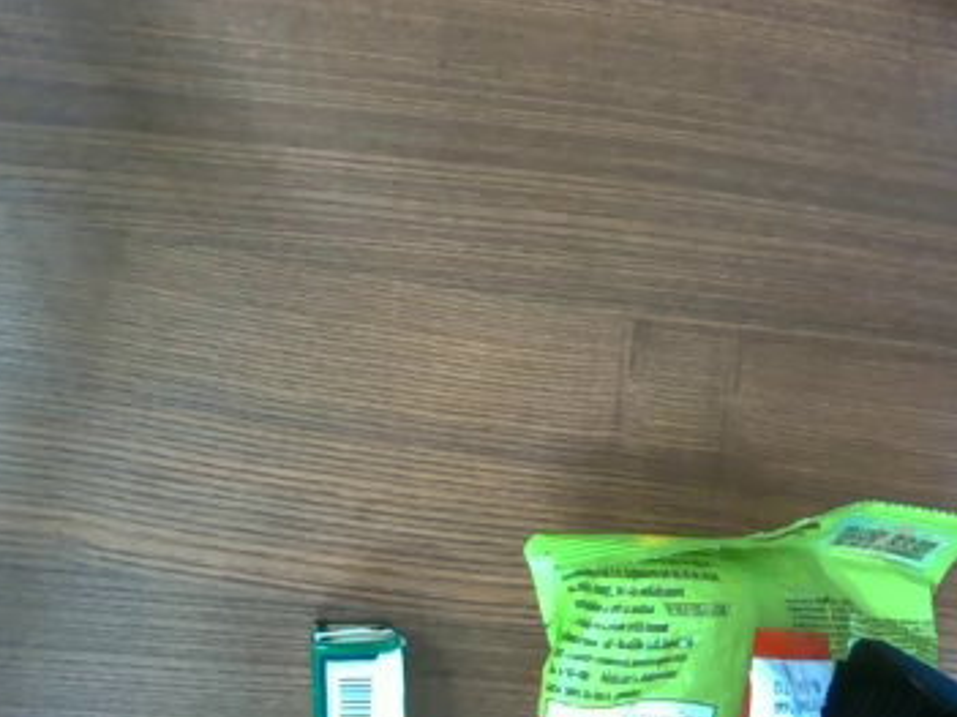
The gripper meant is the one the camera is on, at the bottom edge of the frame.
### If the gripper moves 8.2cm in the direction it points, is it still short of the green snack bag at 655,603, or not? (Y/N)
Y

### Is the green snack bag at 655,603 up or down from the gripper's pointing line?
down

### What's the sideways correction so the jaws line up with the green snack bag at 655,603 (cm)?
7.1 to the right

